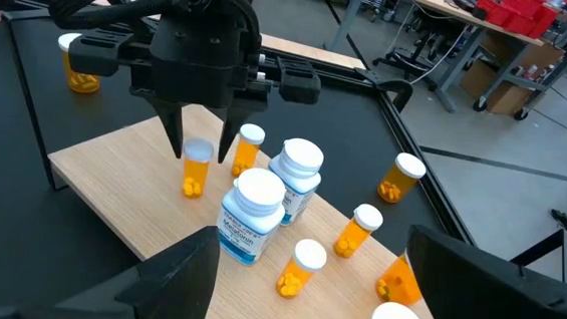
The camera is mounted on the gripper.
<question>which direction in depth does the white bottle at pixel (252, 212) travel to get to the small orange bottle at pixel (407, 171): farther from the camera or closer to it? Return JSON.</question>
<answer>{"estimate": "farther"}</answer>
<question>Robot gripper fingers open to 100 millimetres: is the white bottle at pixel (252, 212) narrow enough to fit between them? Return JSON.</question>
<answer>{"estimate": true}</answer>
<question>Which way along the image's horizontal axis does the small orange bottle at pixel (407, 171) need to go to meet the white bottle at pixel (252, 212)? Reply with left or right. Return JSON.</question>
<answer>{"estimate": "left"}</answer>
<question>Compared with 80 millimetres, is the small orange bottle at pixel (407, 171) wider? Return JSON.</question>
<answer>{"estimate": false}</answer>
